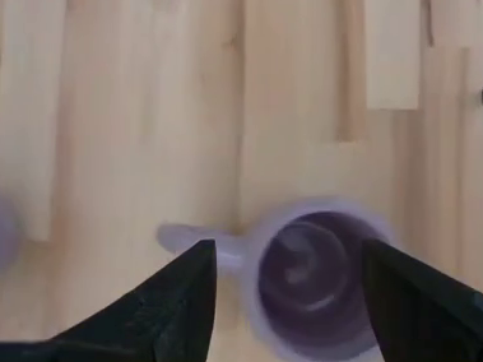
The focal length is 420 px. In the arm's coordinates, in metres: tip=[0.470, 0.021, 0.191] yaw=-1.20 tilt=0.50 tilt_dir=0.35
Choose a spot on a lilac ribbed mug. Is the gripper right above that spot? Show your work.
Lilac ribbed mug: at (296, 263)
Spot straight below the gripper: (266, 246)
Offset right in the picture ≈ 0.020 m
Offset up in the picture ≈ -0.011 m
Picture right, in the arm's axes = (cos(yaw), sin(yaw)) = (cos(-1.20), sin(-1.20)) = (0.362, -0.932)
Picture up, in the arm's axes = (-sin(yaw), cos(yaw)) = (0.932, 0.362)
Move = offset right × picture right + offset up × picture up = 0.020 × (0.362, -0.932) + (-0.011) × (0.932, 0.362) = (-0.003, -0.023) m
Goal = tip + move = (0.470, 0.021) + (-0.003, -0.023) = (0.467, -0.002) m
Distance to move = √((-0.003)² + (-0.023)²) = 0.023 m
Lined up (within 0.02 m)? 0.023 ≥ 0.02, so no
